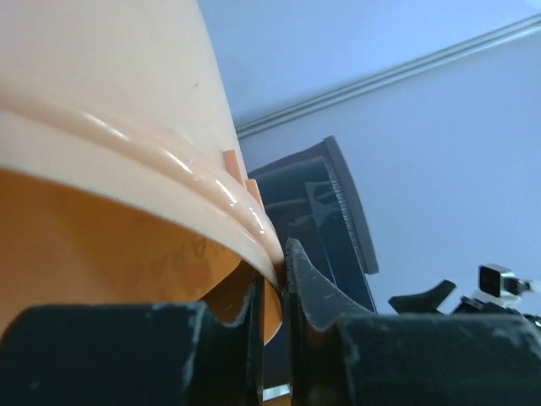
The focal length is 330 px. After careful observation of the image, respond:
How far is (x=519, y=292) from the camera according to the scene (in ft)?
1.545

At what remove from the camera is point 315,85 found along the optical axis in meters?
0.844

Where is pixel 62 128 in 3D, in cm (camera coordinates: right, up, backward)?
(-4.3, 1.5, -6.6)

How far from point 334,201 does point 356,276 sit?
6.3cm

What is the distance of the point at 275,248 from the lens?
0.105 metres

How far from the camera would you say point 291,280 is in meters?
0.096

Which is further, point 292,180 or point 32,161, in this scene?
point 292,180

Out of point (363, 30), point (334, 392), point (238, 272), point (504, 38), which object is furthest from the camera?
point (504, 38)

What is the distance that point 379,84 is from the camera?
2.839ft

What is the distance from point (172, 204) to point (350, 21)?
645 millimetres

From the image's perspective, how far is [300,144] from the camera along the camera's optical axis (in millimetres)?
930

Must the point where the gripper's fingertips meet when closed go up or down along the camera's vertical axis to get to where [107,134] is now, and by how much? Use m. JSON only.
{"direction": "up", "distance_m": 0.034}

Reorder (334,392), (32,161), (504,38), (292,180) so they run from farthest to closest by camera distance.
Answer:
(504,38), (292,180), (32,161), (334,392)

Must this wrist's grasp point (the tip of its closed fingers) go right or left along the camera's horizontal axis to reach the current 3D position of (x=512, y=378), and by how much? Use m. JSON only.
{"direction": "right", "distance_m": 0.021}

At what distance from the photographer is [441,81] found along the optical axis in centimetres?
83.4

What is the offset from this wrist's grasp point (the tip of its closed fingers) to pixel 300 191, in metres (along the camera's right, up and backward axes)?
(0.021, 0.030, -0.140)

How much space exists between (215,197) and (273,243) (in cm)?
2.7

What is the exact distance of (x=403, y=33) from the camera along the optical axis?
0.713 meters

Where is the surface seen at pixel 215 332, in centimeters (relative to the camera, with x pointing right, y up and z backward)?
(-0.6, -1.3, -3.3)

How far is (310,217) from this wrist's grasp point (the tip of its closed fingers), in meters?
0.126

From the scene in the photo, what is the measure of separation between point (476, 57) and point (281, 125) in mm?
517

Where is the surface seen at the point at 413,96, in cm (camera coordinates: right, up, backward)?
(36.1, 27.9, -85.3)

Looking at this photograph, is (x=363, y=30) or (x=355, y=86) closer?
(x=363, y=30)

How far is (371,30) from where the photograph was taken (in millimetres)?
658

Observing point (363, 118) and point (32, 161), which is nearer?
point (32, 161)

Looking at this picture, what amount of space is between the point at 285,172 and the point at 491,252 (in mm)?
739

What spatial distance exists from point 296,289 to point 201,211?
0.107ft
